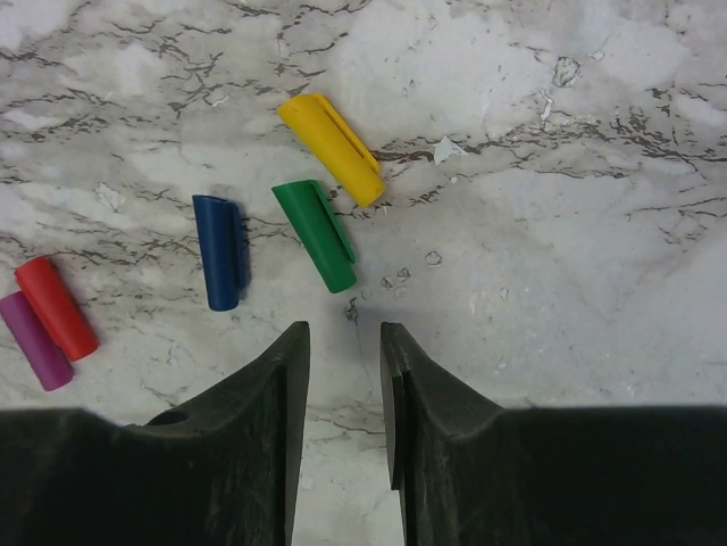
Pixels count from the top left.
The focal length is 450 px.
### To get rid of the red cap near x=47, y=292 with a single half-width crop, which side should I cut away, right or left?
left

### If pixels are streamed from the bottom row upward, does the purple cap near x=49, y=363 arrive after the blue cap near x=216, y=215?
no

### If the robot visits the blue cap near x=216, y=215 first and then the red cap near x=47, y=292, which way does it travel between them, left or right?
left

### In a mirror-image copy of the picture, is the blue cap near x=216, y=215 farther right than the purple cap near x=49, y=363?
no

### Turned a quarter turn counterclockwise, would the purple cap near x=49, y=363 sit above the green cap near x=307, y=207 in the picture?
no

